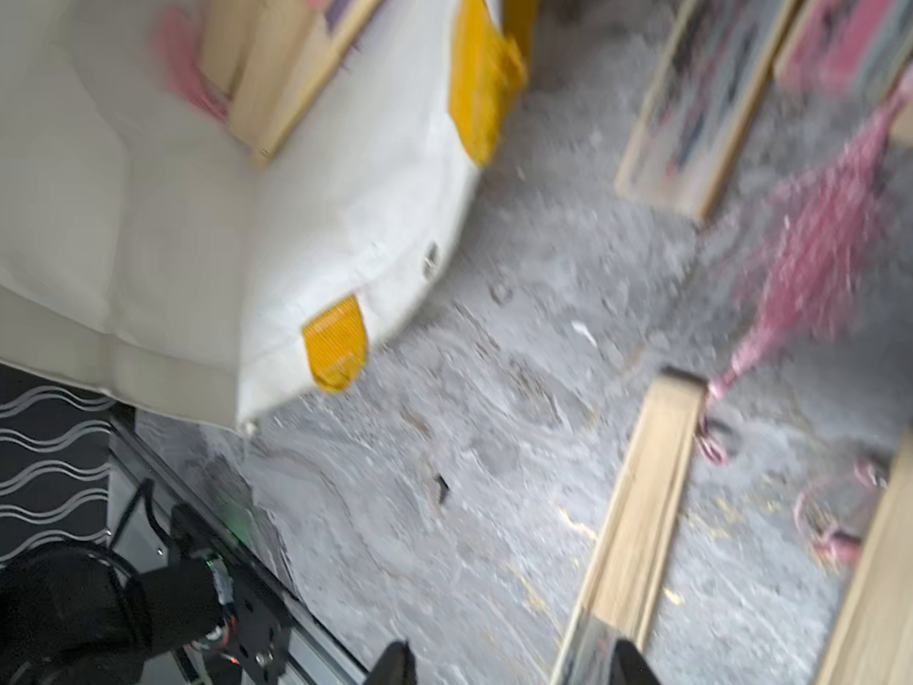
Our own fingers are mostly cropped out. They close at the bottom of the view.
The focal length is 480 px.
Q: Compute the x-y correction (gripper frame, no approach) needed to point the gripper at the pink tassel at pixel (812, 254). Measure in meters.
A: 0.101 right; 0.055 up
Q: Give the along-axis distance from the fingertip plane to the pink tassel at pixel (812, 254). Measure in meters. Number only.
A: 0.107
